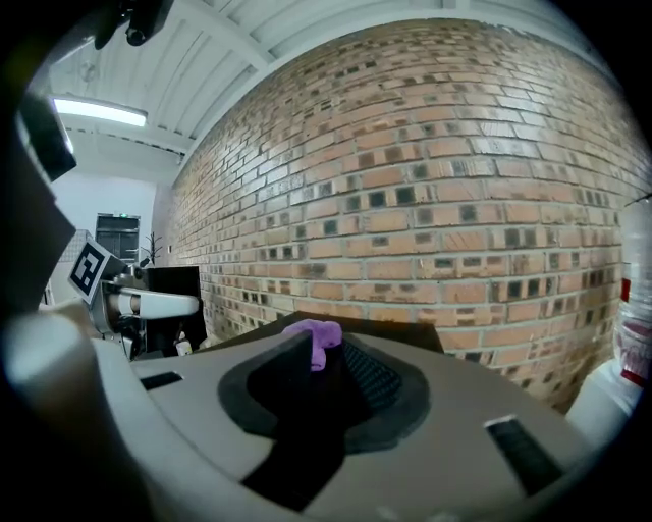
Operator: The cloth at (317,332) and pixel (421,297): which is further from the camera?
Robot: Pixel (421,297).
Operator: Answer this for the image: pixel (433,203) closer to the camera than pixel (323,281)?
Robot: Yes.
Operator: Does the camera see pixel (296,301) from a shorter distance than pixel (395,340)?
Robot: No.
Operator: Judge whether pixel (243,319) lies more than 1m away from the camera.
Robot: No.
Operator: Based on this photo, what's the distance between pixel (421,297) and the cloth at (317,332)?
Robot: 0.268m.
